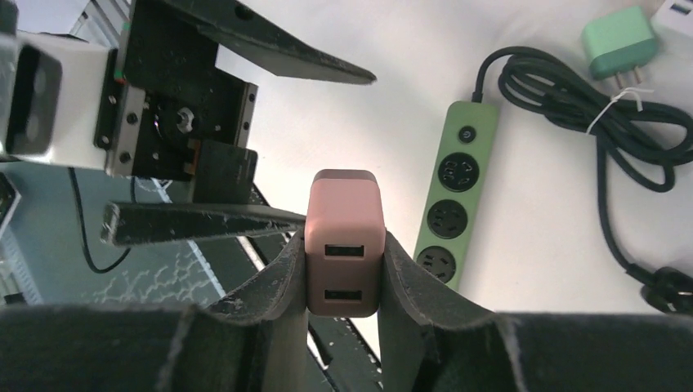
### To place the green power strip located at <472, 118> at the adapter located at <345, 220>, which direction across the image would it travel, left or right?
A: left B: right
A

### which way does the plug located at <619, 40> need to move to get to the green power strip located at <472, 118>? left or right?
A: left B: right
A

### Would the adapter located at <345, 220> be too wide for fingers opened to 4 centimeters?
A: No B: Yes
A

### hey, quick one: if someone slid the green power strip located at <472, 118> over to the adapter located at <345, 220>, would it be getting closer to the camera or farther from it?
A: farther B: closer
B

